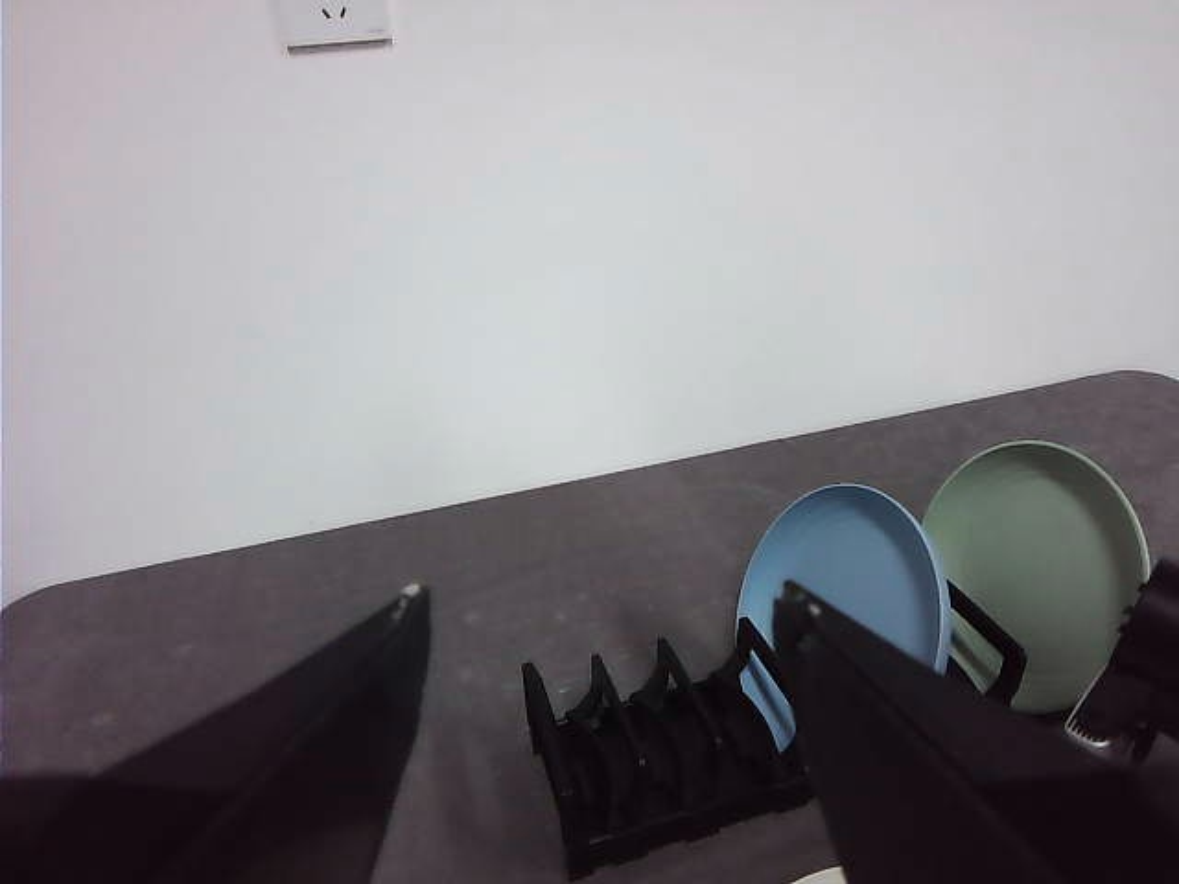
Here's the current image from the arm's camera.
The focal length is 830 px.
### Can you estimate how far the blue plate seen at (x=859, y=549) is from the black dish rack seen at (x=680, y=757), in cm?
19.5cm.

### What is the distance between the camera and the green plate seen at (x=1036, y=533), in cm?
63.4cm.

